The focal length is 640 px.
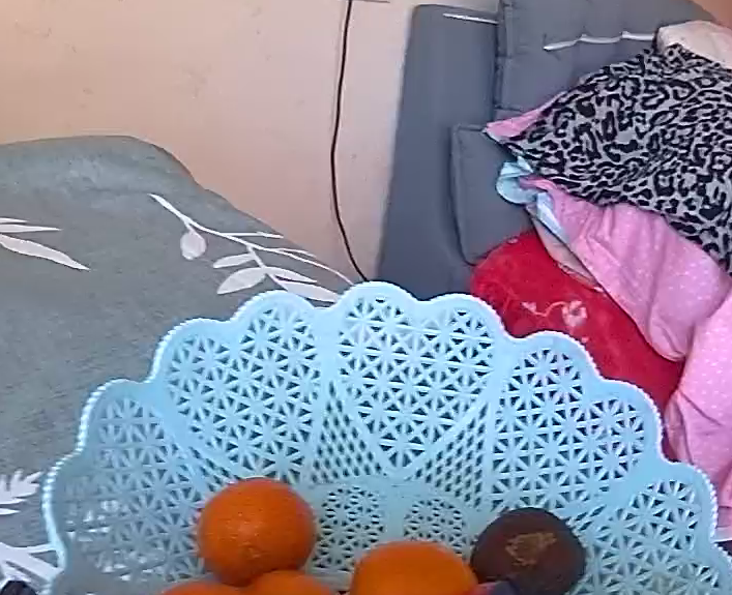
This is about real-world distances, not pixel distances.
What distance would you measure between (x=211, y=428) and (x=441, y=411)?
0.312ft

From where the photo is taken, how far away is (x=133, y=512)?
0.188 meters

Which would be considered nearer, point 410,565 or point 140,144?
point 410,565

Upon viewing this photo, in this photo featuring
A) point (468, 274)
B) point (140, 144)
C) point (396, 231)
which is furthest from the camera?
point (396, 231)

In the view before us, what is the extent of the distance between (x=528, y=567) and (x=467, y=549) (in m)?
0.033

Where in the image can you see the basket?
(376, 391)

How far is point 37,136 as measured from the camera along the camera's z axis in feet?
3.351

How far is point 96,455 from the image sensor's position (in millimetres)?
184

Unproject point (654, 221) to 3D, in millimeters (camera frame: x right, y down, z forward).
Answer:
(572, -167, 1172)

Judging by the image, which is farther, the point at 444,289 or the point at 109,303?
the point at 444,289

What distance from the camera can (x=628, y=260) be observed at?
1.235 m

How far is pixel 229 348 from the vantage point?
24.2cm

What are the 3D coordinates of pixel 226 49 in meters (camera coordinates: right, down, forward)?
(-0.262, -0.512, 1.207)

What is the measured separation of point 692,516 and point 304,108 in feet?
4.345

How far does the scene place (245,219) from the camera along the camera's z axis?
1.494ft

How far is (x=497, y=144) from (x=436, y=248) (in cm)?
31.0

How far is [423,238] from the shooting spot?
1.609 m

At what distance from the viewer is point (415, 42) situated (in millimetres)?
1484
